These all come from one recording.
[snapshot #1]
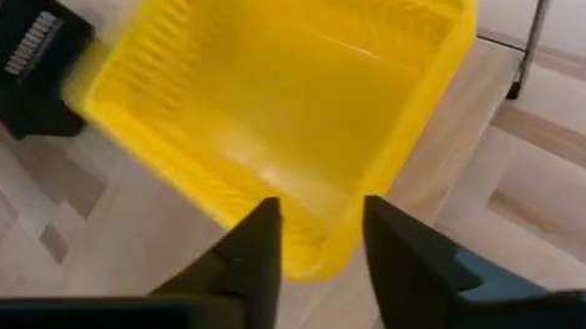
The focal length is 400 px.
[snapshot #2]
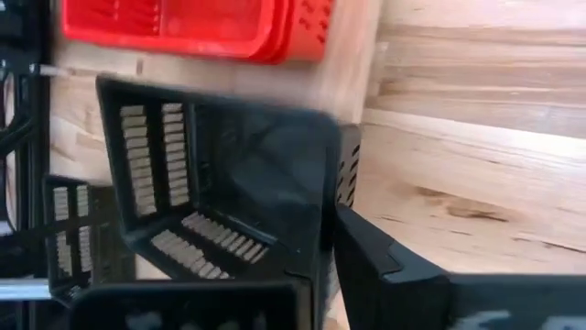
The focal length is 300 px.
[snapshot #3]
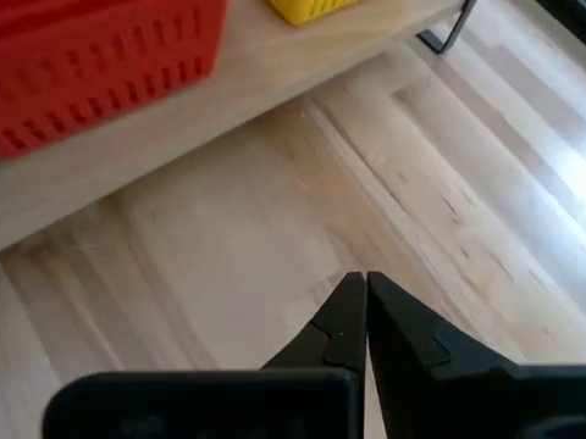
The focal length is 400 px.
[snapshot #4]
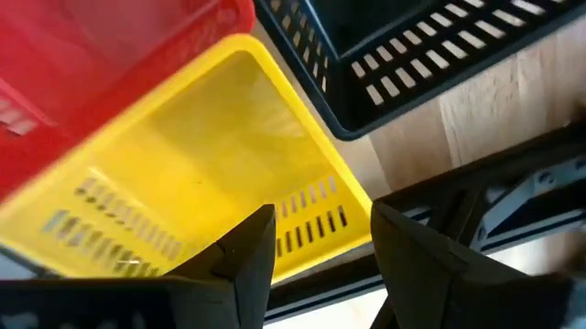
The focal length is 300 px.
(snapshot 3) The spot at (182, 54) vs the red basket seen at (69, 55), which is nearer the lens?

Should be the red basket seen at (69, 55).

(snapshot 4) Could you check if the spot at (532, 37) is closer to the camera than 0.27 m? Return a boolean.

true

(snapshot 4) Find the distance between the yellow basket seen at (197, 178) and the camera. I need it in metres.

0.190 m or so.

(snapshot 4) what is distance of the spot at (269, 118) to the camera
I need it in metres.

I'd estimate 0.168 m.

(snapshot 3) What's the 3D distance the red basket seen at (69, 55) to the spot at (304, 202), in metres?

~0.118 m

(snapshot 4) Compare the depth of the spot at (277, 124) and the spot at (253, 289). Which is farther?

It's the spot at (277, 124).

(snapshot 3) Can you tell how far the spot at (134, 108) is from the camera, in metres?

Maybe 0.176 m.

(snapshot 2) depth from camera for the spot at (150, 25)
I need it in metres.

Somewhere near 0.212 m.

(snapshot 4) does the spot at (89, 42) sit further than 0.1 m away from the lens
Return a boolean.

true

